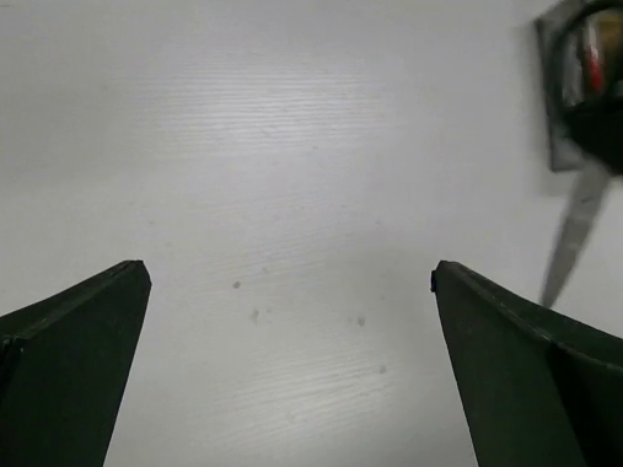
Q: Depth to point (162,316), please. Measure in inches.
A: Somewhere near 13.9 in.
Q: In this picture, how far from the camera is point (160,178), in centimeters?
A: The camera is 35.0 cm from point (160,178).
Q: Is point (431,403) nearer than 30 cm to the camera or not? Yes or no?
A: No
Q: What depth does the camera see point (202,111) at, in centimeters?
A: Close to 35.9 cm.
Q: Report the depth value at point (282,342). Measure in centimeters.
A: I'd estimate 38.0 cm.
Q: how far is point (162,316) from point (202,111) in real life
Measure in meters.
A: approx 0.155 m
